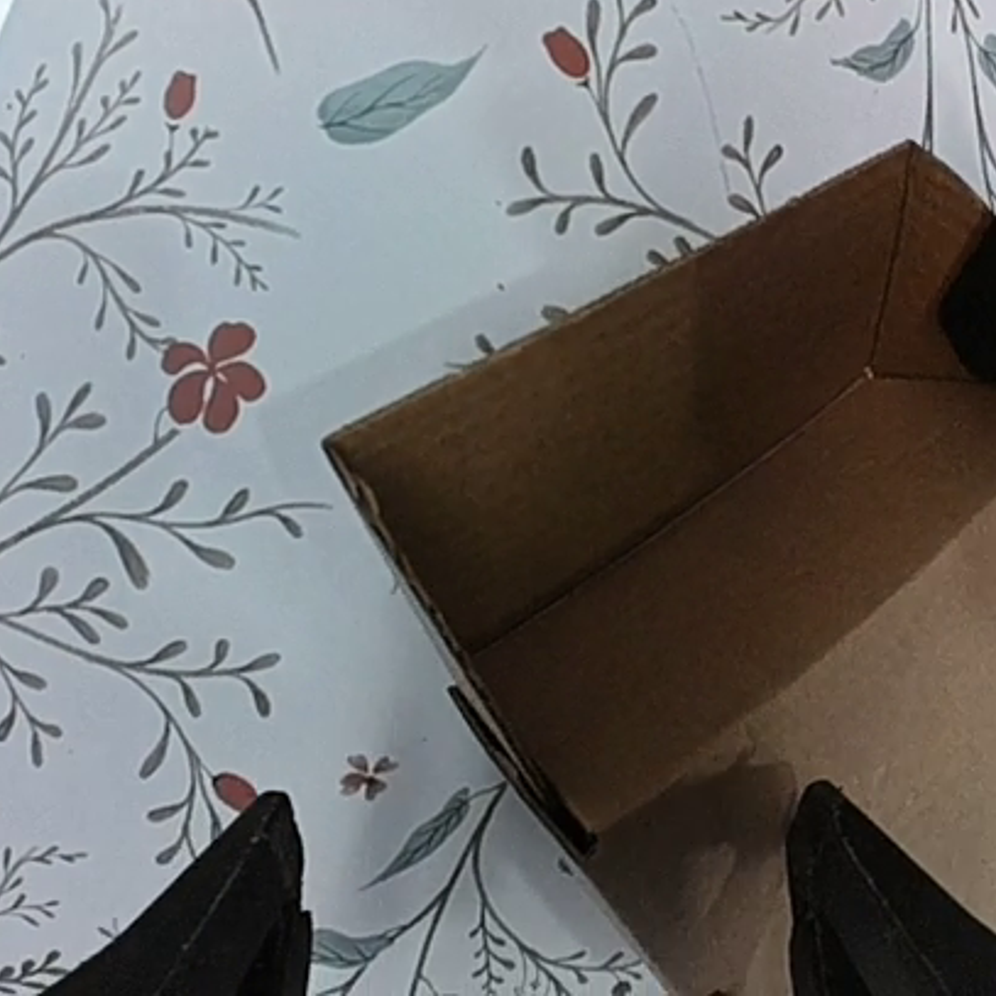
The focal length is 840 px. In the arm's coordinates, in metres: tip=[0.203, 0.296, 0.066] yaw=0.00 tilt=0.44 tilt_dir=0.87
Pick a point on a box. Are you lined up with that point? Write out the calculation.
Box: pixel (723, 542)
Spot straight below the gripper: (544, 834)
Offset right in the picture ≈ 0.041 m
Offset up in the picture ≈ 0.025 m
Picture right, in the arm's axes = (cos(yaw), sin(yaw)) = (cos(0.00), sin(0.00)) = (1.000, 0.000)
Picture up, in the arm's axes = (-sin(yaw), cos(yaw)) = (0.000, 1.000)
Move = offset right · picture right + offset up · picture up = 0.041 · (1.000, 0.000) + 0.025 · (0.000, 1.000) = (0.041, 0.025) m
Goal = tip + move = (0.203, 0.296) + (0.041, 0.025) = (0.244, 0.321) m
Length of the move = √(0.041² + 0.025²) = 0.048 m
Lined up (within 0.02 m)? 0.048 ≥ 0.02, so no
